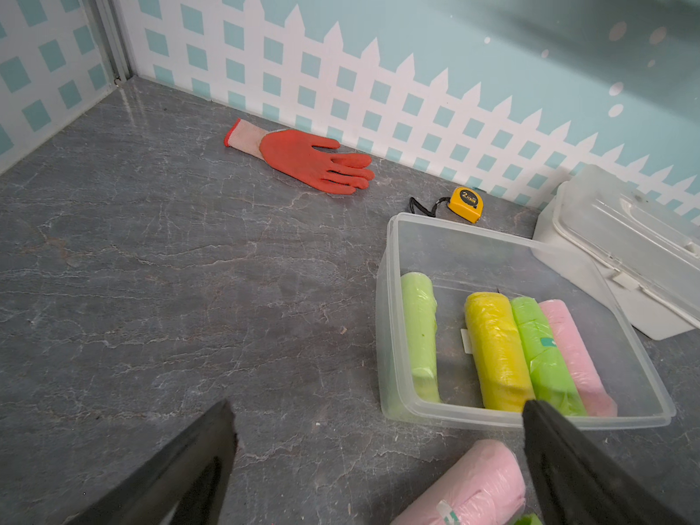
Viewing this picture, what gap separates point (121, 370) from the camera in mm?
271

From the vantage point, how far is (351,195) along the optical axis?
1.525 ft

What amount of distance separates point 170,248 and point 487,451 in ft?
1.229

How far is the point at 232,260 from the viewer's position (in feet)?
1.156

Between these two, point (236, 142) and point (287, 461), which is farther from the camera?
point (236, 142)

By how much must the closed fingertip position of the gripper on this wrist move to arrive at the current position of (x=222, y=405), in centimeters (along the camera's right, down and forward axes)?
(-4.8, -0.6, 0.1)

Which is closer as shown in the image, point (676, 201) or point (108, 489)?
point (108, 489)

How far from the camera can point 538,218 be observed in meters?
0.552

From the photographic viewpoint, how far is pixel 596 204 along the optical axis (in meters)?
0.400

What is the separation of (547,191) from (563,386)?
1.453ft

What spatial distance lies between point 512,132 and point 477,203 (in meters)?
0.150

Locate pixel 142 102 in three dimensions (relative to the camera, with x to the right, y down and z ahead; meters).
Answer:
(-0.309, -0.225, 0.463)

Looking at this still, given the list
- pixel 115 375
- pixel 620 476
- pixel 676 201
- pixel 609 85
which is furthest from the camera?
pixel 676 201

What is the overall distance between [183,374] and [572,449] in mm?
296

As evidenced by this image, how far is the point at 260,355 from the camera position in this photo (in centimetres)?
30.1

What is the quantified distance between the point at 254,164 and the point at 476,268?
1.163ft

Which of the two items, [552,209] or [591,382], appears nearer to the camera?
[591,382]

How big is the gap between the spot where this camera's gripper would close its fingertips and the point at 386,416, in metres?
0.220

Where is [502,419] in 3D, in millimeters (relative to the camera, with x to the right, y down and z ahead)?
(121, 116, 225)

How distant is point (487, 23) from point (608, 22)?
0.173m

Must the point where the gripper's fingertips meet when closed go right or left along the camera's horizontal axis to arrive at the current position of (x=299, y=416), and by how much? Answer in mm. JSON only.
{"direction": "left", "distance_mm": 54}

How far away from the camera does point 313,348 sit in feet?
1.038

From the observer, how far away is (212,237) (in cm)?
36.3

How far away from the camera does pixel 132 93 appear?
46.9cm

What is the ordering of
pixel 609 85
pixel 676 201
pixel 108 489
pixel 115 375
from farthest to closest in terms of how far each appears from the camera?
pixel 676 201
pixel 609 85
pixel 115 375
pixel 108 489

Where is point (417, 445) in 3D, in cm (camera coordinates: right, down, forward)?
(6.7, 16.7, 28.6)

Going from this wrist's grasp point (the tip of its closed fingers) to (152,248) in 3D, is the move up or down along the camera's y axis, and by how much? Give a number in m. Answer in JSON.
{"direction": "up", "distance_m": 0.063}
